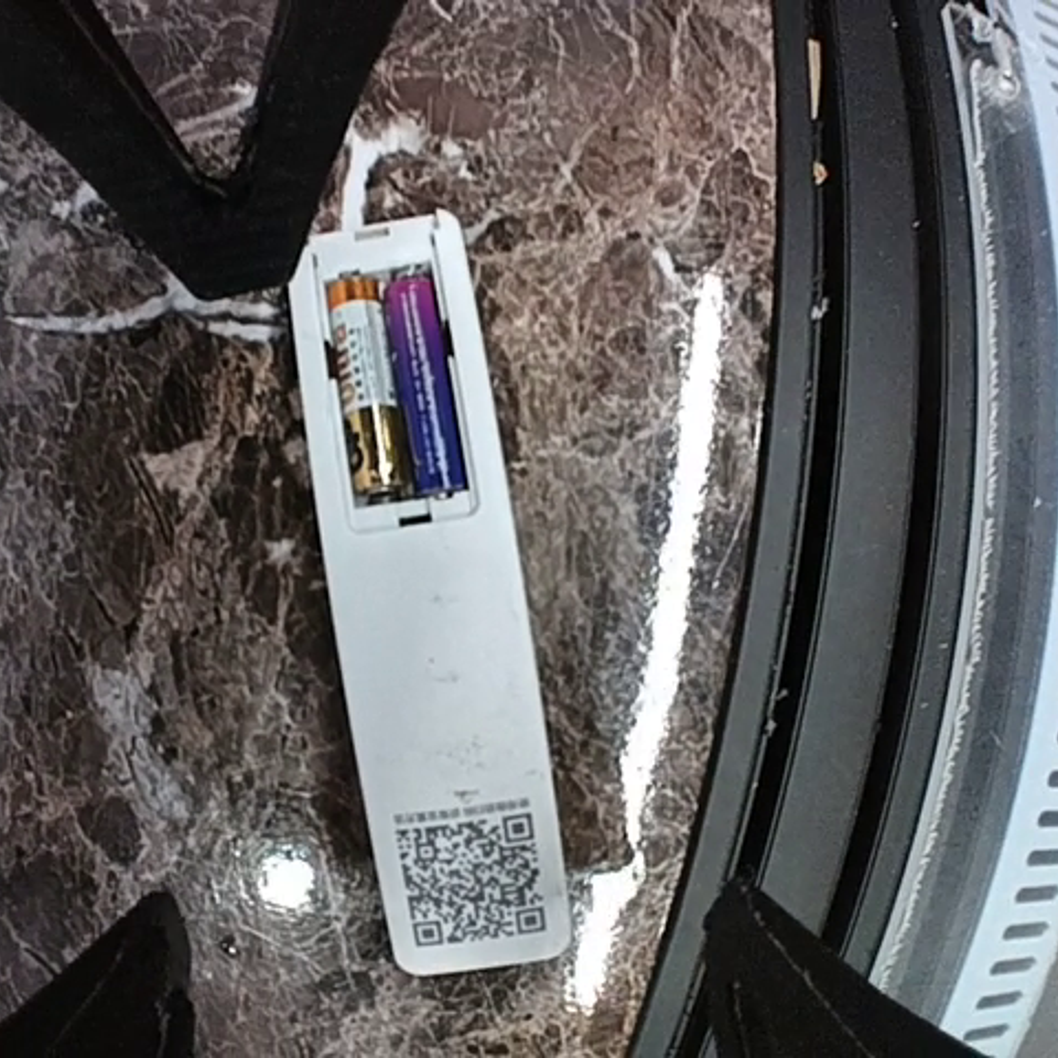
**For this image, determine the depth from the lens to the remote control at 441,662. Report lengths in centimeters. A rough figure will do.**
13

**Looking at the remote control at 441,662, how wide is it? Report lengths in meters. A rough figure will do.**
0.03

